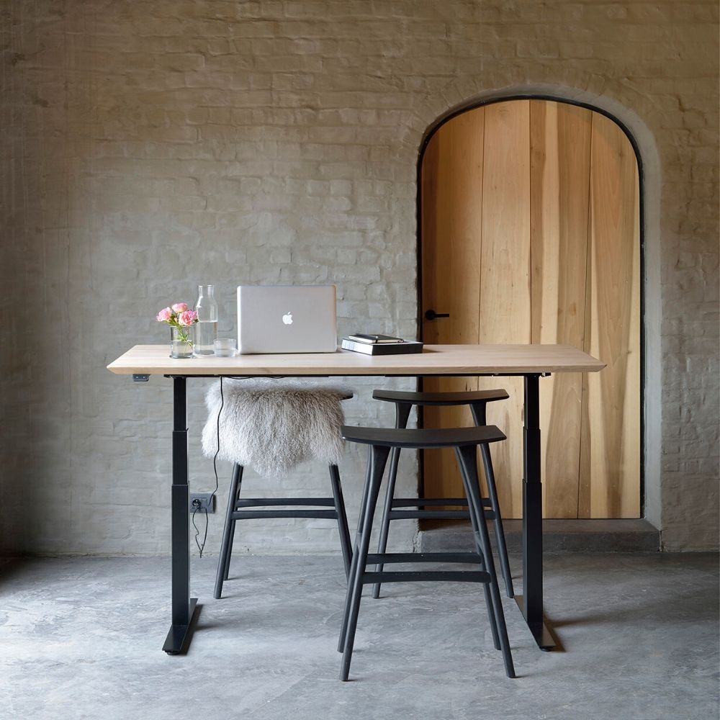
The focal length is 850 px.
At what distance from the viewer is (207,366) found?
2666mm

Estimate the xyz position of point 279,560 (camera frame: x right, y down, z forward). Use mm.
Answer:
(-365, 904, 3828)

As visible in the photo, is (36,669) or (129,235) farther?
(129,235)

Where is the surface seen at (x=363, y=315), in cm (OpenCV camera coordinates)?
(2, -20, 384)

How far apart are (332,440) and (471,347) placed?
2.27ft

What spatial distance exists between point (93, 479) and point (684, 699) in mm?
2621

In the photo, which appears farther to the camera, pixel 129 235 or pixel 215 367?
pixel 129 235

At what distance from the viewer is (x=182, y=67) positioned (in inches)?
148

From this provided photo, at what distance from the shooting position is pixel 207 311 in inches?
119

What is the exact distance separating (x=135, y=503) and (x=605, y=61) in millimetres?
2907

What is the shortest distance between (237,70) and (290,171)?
50cm

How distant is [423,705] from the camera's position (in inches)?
98.3

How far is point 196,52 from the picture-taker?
148 inches

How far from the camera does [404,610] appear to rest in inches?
126

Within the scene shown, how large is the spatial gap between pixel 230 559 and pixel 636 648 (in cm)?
167

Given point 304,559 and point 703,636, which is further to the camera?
point 304,559

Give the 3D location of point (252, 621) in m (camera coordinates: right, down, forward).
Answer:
(-0.40, 0.96, 3.12)

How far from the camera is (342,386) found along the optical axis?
3285 millimetres

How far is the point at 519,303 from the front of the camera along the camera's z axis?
402 cm

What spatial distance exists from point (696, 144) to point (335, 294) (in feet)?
6.34

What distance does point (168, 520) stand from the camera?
3.89 metres
